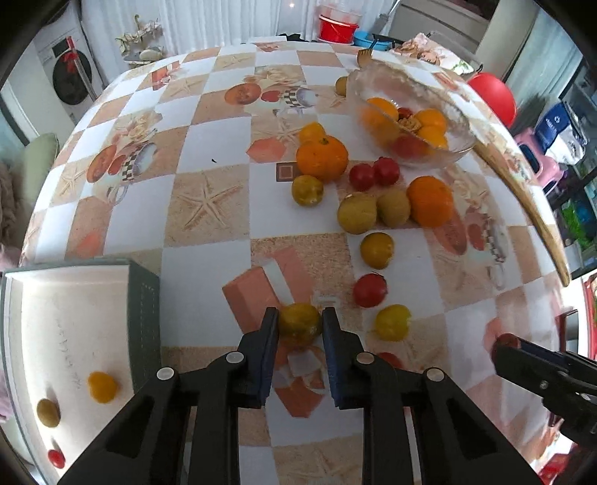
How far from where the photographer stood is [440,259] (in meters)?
0.152

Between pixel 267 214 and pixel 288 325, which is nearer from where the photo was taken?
pixel 288 325

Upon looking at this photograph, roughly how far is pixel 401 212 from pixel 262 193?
9.7 centimetres

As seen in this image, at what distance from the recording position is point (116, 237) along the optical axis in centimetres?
14.0

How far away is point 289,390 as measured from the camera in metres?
0.117

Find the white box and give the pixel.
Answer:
(75, 336)

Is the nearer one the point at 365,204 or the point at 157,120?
the point at 365,204

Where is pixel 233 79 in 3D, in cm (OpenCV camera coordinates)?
(-8.5, -22.1, 21.9)

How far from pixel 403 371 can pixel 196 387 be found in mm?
76

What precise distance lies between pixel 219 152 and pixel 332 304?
14.9 centimetres

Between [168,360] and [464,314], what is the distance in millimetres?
209

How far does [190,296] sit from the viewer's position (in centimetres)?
13.1

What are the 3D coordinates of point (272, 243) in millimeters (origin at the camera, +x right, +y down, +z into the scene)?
(-18, -7, 147)

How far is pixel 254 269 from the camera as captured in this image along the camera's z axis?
140mm

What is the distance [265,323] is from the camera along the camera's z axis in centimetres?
10.5

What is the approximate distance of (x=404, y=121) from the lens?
173 millimetres

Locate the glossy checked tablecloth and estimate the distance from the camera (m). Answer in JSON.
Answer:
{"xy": [209, 224], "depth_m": 0.149}

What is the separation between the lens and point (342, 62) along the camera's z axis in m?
0.255

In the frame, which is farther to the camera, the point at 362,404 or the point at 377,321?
the point at 377,321
